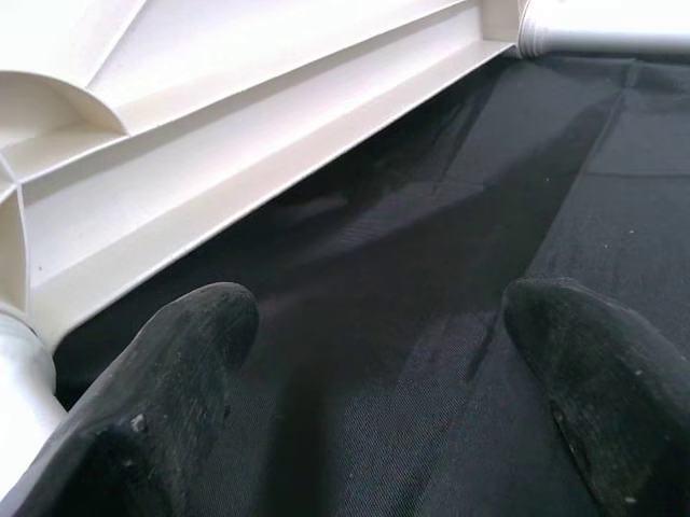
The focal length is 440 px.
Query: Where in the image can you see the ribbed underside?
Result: (216, 140)
